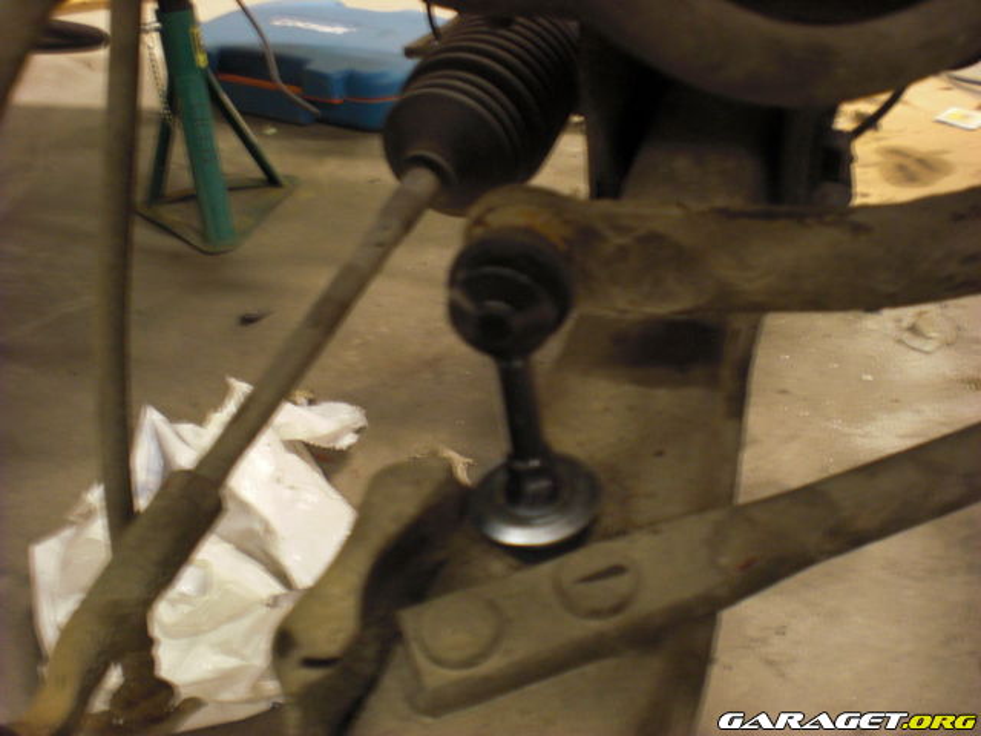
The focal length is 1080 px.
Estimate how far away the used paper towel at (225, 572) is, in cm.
78.8
